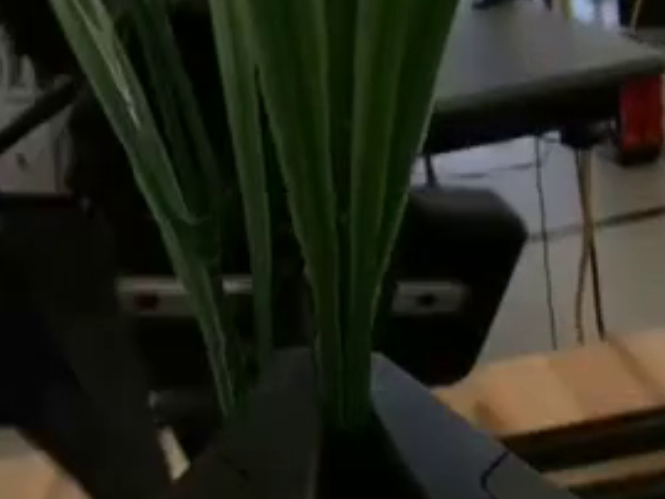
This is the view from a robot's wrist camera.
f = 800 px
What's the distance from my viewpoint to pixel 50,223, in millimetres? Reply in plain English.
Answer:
The distance between the lens and pixel 50,223 is 174 millimetres.
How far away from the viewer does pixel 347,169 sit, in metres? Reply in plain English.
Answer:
From the viewpoint of this photo, pixel 347,169 is 0.089 metres away.
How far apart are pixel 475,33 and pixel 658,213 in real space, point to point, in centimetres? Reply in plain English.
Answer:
The Euclidean distance from pixel 475,33 to pixel 658,213 measures 185.7 centimetres.
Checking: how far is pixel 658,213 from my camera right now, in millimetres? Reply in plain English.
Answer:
Seen from the camera, pixel 658,213 lies at a depth of 2691 millimetres.
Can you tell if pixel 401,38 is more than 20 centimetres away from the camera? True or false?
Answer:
False.
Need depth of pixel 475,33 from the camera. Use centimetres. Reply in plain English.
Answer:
The distance from the camera to pixel 475,33 is 105.5 centimetres.
